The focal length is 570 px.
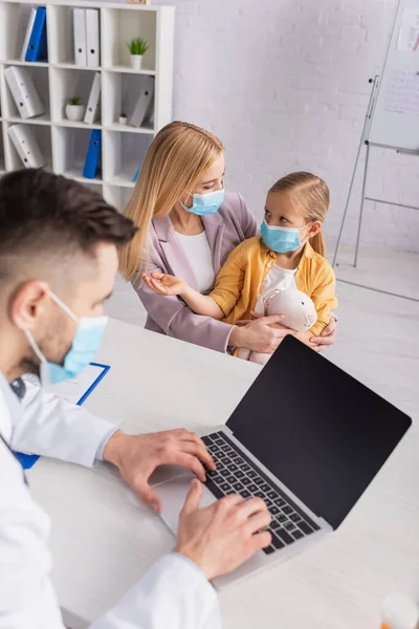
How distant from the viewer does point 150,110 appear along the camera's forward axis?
3.78m

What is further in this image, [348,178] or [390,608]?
[348,178]

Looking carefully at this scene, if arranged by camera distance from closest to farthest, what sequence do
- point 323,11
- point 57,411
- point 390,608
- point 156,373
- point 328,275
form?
point 390,608 → point 57,411 → point 156,373 → point 328,275 → point 323,11

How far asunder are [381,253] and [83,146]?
7.50ft

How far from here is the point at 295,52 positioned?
3670 mm

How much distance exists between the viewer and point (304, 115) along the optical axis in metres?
3.80

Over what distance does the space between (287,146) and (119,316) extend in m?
1.74

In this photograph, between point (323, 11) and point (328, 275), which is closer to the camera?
point (328, 275)

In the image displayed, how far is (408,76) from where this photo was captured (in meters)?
3.19

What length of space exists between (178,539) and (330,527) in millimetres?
248

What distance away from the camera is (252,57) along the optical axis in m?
3.73

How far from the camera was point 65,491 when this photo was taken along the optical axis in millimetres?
958

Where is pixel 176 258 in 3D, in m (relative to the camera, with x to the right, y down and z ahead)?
(-0.10, -0.17, 1.75)

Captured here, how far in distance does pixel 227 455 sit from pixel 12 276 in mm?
516

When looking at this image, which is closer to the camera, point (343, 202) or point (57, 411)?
point (57, 411)

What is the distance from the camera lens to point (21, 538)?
68cm

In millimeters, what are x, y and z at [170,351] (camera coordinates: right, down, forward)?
(-95, 90, 1384)

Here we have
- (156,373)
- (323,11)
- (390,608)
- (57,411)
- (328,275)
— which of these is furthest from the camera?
(323,11)

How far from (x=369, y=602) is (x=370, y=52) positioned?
3.53 m

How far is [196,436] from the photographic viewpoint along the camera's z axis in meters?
1.03

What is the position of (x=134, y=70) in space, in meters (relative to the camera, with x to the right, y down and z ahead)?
(-0.45, -1.48, 3.46)

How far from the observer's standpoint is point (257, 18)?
11.9 feet

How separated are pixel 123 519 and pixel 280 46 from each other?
3.49 metres
